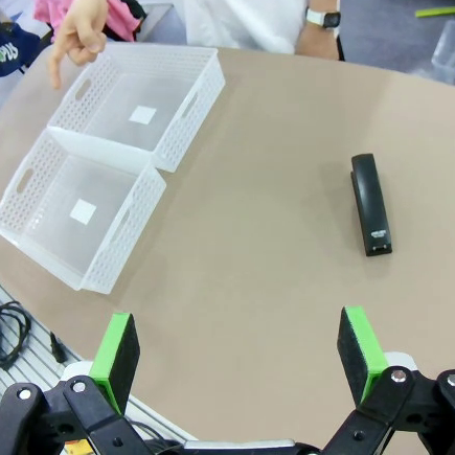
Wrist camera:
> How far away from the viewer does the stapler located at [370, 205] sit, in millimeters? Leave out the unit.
420
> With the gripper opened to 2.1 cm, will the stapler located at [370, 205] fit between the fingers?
No
